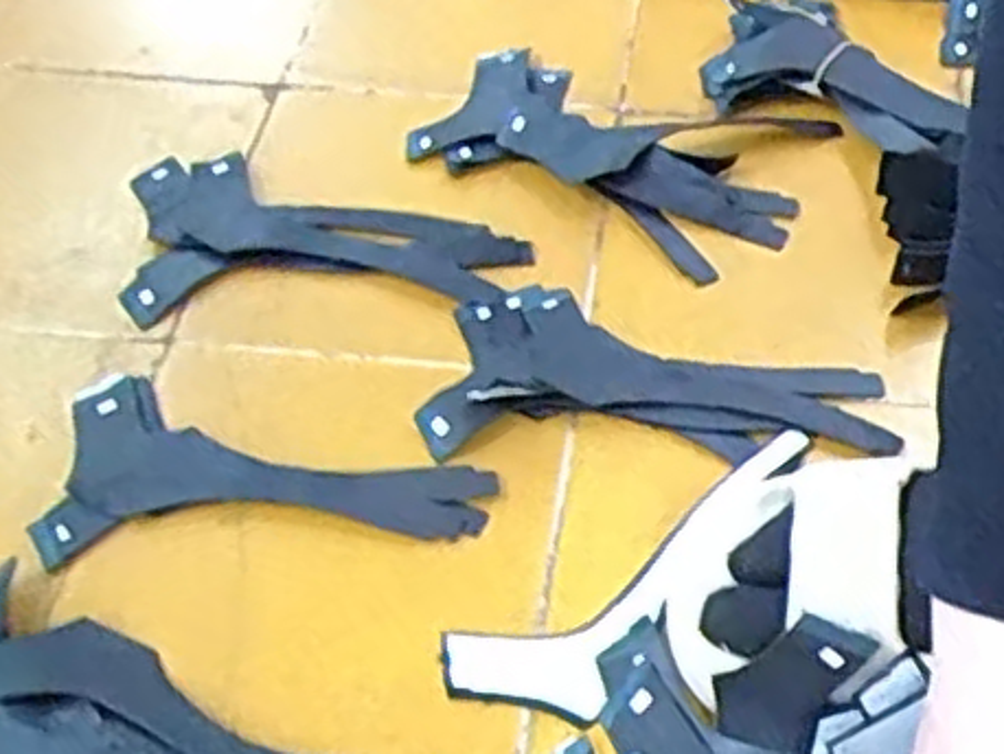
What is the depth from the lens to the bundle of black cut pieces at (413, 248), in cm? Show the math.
Edges: (120, 292), (534, 256)
Actual span across the view ≈ 21.9 cm
Span in pixels = sqrt((534 - 120)^2 + (292 - 256)^2) = 416 px
Focal length ≈ 1250 px
Distance = focal length * actual span / span in pixels = 1250 * 21.9 / 416 = 65.8 cm
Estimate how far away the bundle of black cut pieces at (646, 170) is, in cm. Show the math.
Edges: (412, 130), (793, 218)
Actual span across the view ≈ 21.7 cm
Span in pixels = sqrt((793 - 412)^2 + (218 - 130)^2) = 391 px
Distance = focal length * actual span / span in pixels = 1250 * 21.7 / 391 = 69.4 cm
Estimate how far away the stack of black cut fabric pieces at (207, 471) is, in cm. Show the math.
Edges: (28, 527), (498, 491)
Actual span across the view ≈ 21.0 cm
Span in pixels = sqrt((498 - 28)^2 + (527 - 491)^2) = 471 px
Distance = focal length * actual span / span in pixels = 1250 * 21.0 / 471 = 55.7 cm
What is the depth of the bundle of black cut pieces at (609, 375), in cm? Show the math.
Edges: (420, 434), (898, 437)
Actual span across the view ≈ 22.6 cm
Span in pixels = sqrt((898 - 420)^2 + (437 - 434)^2) = 478 px
Distance = focal length * actual span / span in pixels = 1250 * 22.6 / 478 = 59.1 cm
